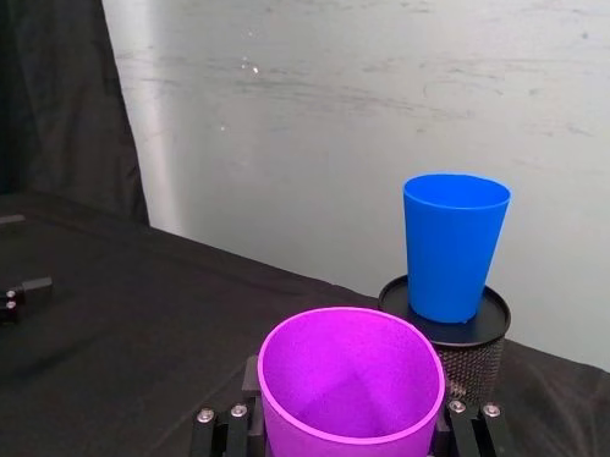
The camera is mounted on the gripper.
Estimate how far from the lens the point at (252, 23) is. Measure in inches. -> approx. 31.6 inches
What is the Euclidean distance between the point at (11, 174) and the point at (252, 23)? Measure in inches. -> approx. 19.2 inches
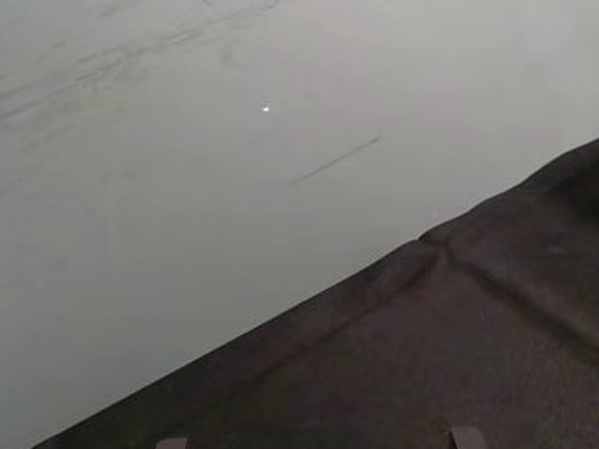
Estimate how far from the lens the point at (562, 401) is. Measure in inches. -> approx. 11.7 inches
What is the Euclidean distance between the point at (367, 278) and the point at (451, 162)? Measure in inches. -> approx. 16.2 inches
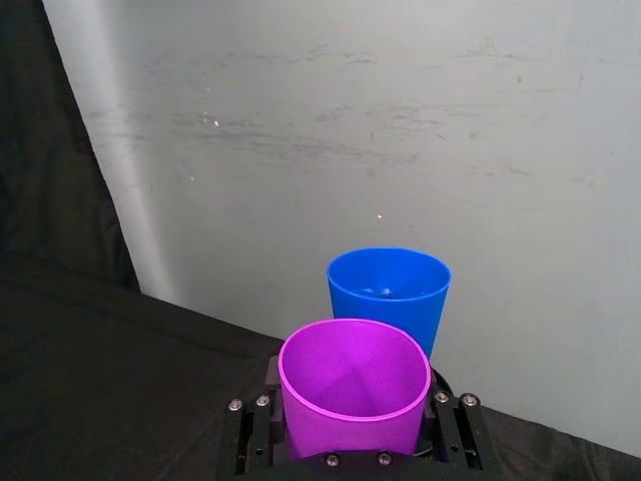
Estimate how far from the lens the point at (606, 114) is. Measure in inches. -> approx. 18.2 inches
What is the Euclidean distance between the point at (472, 146) and the point at (587, 296)? Measure in inches. -> approx. 10.5 inches
